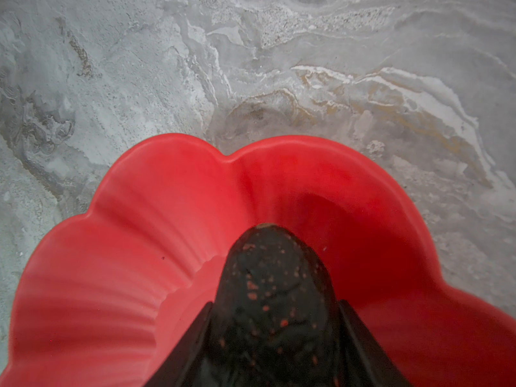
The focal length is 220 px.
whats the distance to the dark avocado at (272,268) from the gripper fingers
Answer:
3.2 cm
